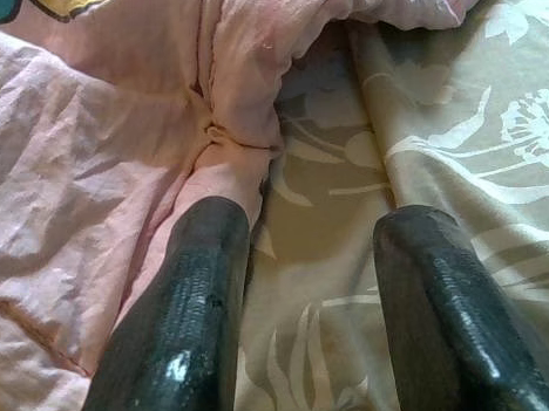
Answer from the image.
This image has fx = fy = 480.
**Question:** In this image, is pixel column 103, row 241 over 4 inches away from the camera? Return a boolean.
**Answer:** True

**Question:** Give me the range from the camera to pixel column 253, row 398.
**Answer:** 10.0 inches

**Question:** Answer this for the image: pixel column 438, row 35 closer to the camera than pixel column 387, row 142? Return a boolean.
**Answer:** False

